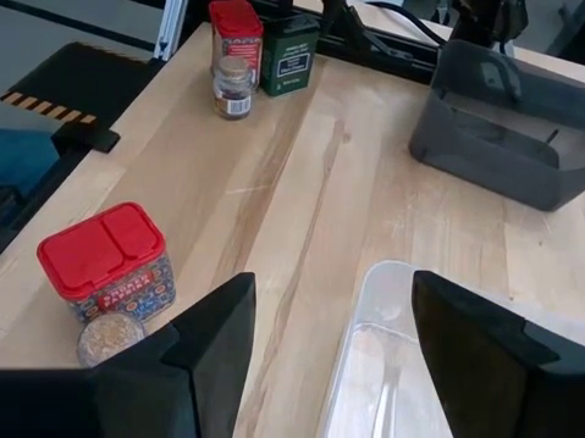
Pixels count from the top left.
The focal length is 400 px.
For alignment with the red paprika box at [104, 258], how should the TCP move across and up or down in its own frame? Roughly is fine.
12 centimetres left; 5 centimetres down

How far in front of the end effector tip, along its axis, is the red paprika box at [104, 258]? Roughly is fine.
about 12 centimetres

